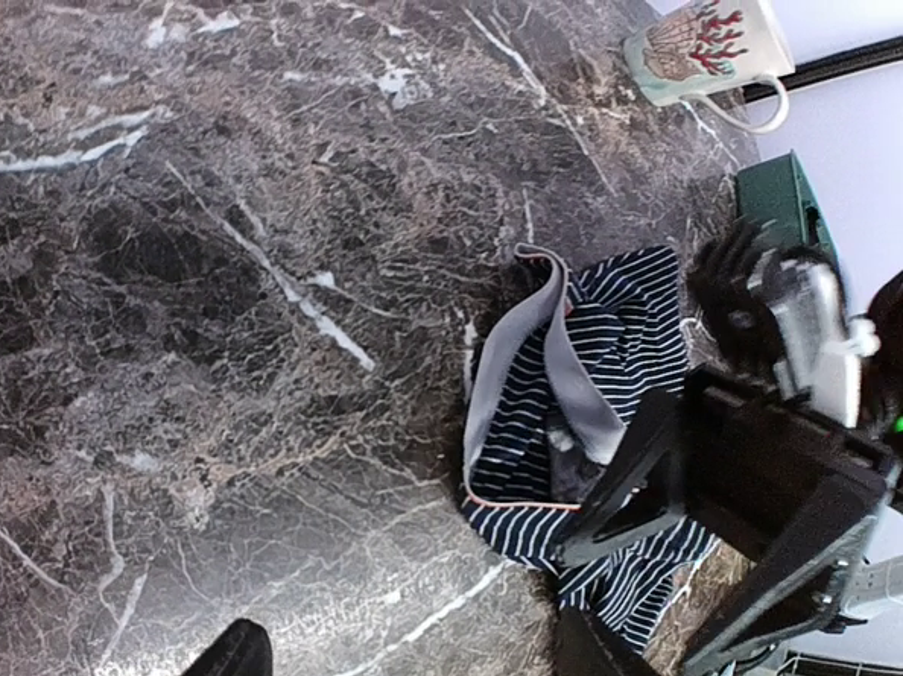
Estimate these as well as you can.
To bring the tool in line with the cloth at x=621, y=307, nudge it right.
